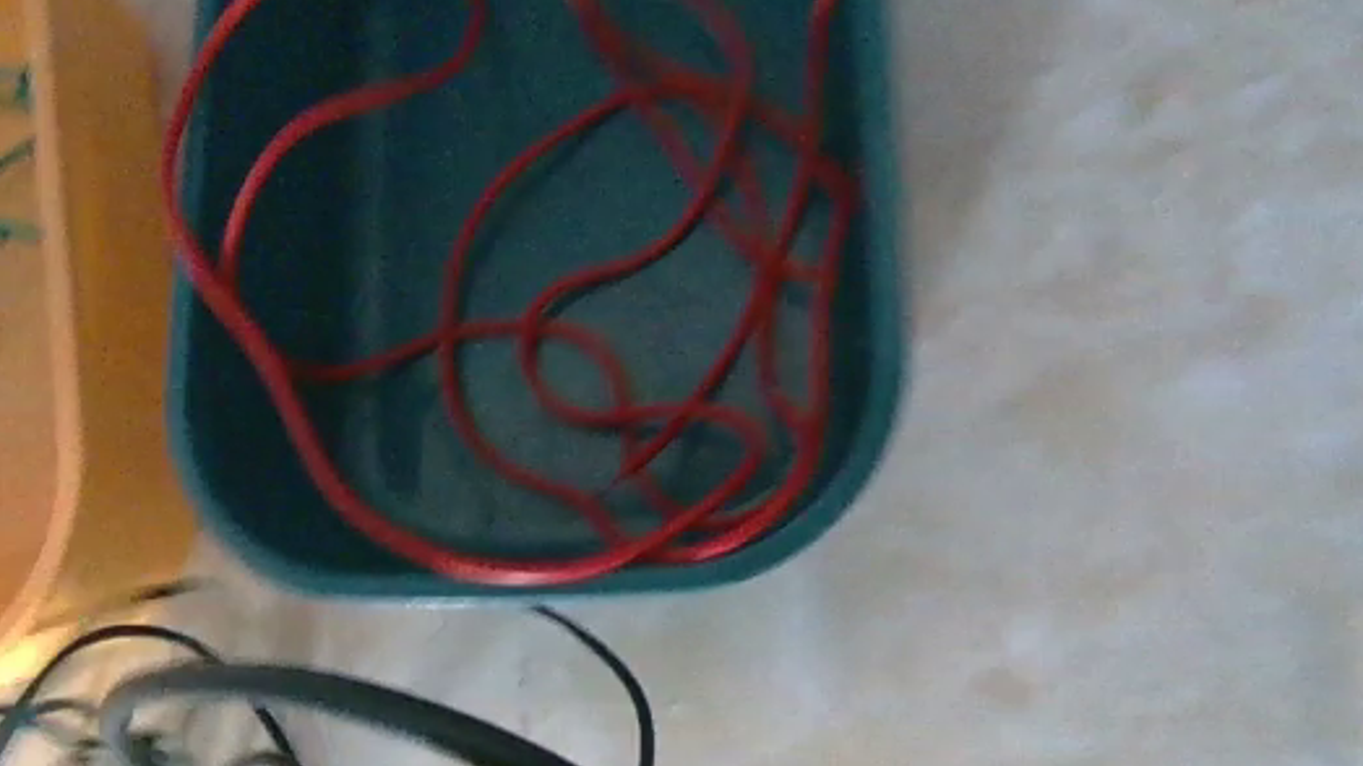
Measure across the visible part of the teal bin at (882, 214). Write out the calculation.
Actual size: about 16.2 cm
Opposite edges: (178, 212), (897, 212)
Apparent size = 897 - 178 = 719 px
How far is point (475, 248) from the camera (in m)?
0.29
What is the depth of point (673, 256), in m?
0.28
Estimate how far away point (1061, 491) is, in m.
0.25
